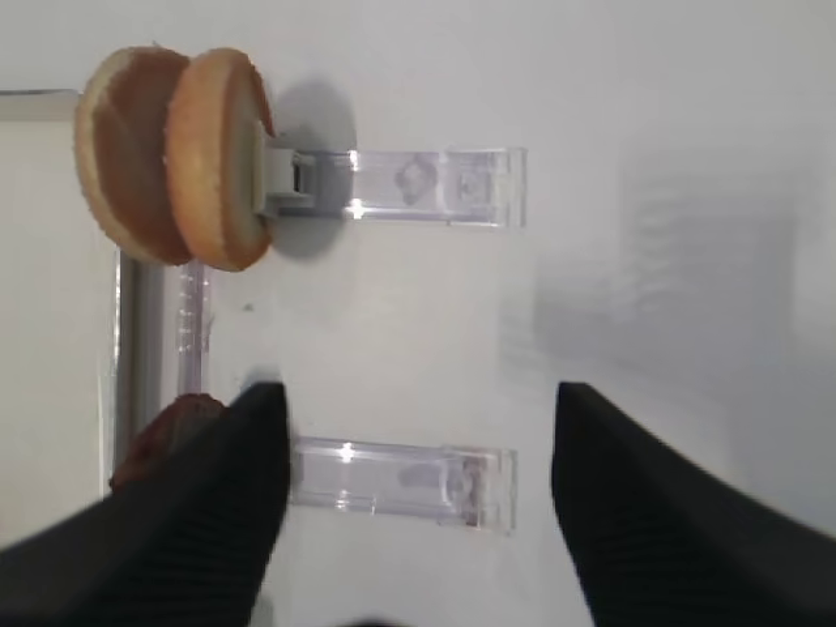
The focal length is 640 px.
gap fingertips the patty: 176 mm
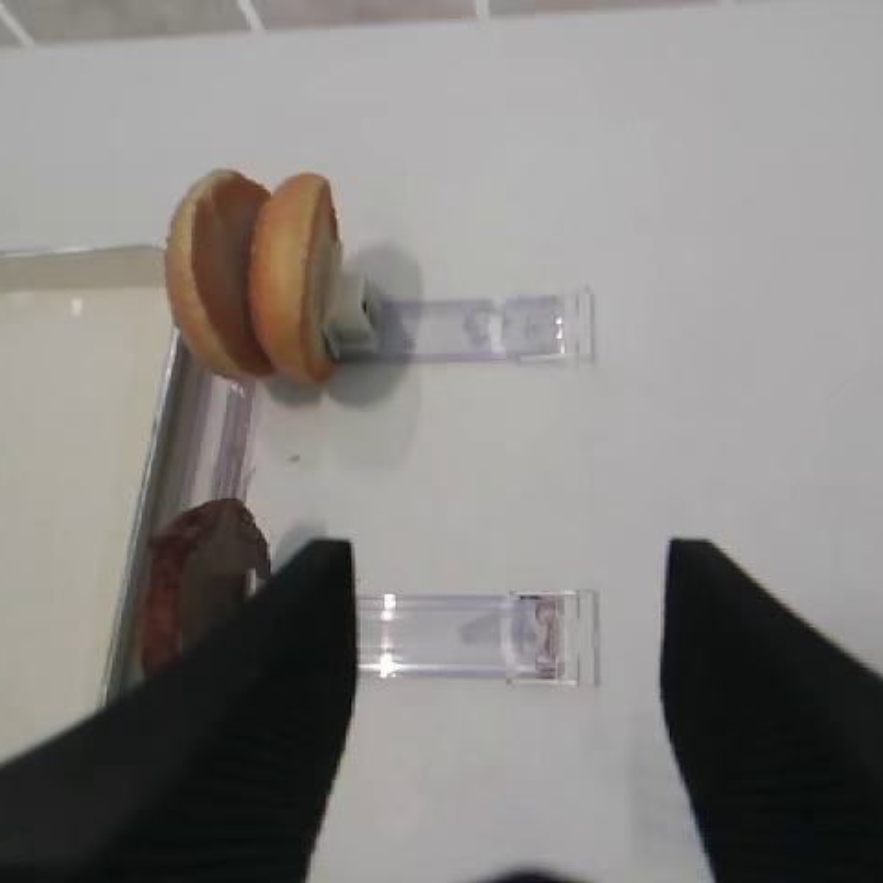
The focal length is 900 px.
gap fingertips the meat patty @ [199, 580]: 230 mm
